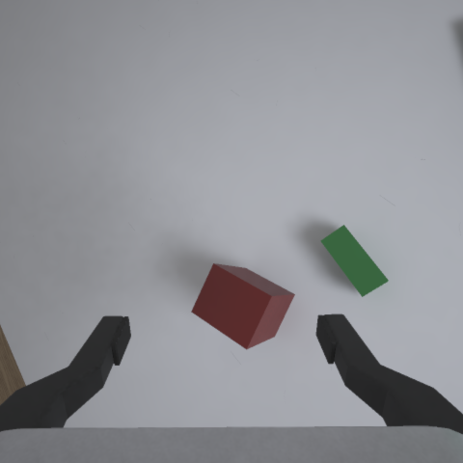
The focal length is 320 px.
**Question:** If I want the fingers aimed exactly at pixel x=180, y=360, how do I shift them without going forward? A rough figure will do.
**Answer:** 4 cm left and 15 cm down

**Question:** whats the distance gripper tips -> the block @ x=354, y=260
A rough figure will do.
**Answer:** 14 cm

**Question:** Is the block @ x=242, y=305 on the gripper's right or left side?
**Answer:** right

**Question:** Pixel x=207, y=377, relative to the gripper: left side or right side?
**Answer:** left

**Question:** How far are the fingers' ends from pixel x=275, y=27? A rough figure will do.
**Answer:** 33 cm

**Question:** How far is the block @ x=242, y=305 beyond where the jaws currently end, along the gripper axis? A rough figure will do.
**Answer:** 9 cm

